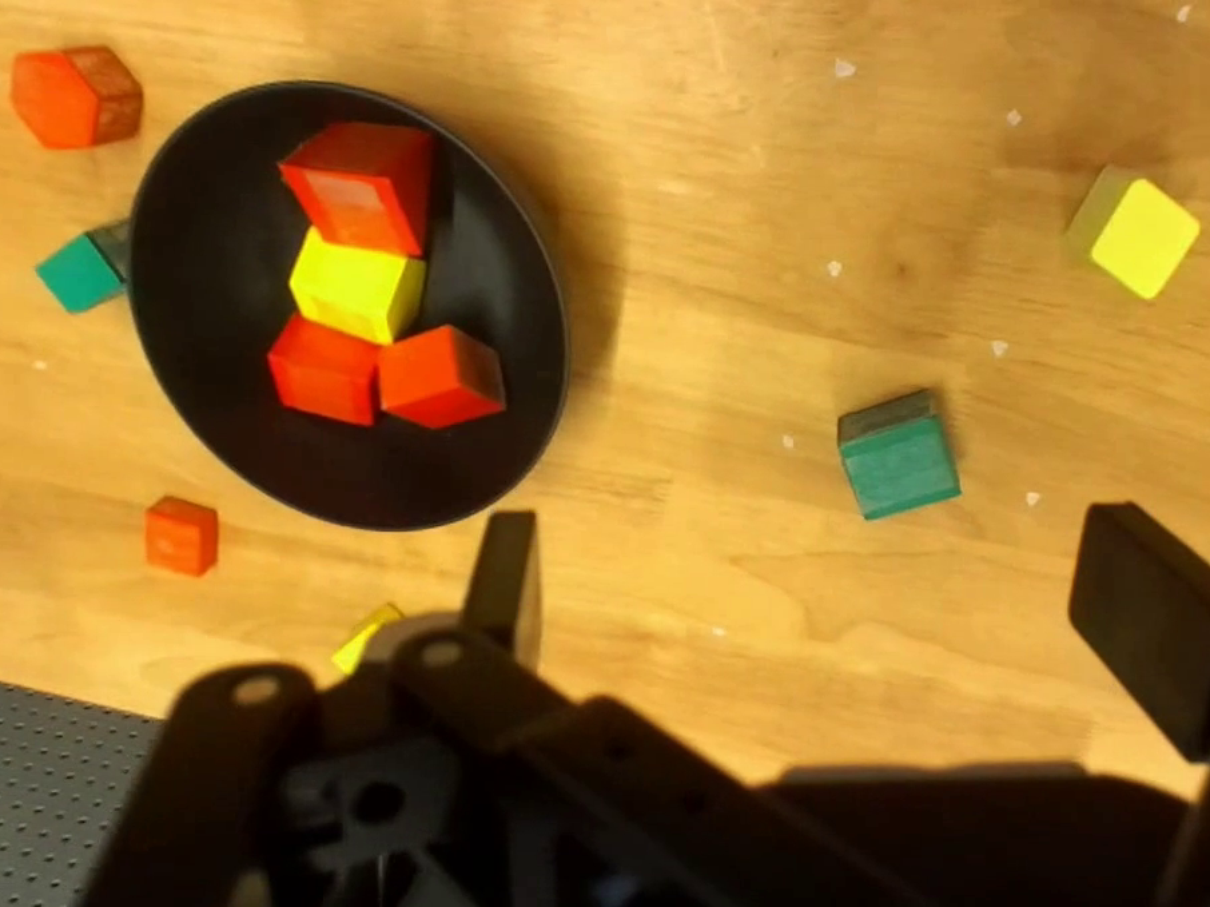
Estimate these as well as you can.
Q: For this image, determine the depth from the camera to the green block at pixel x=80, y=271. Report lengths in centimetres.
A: ~41.4 centimetres
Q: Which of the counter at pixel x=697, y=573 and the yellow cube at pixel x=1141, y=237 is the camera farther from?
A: the counter
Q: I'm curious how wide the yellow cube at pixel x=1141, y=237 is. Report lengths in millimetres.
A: ~40 millimetres
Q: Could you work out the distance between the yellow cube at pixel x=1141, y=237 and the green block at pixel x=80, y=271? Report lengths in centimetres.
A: ~41.2 centimetres
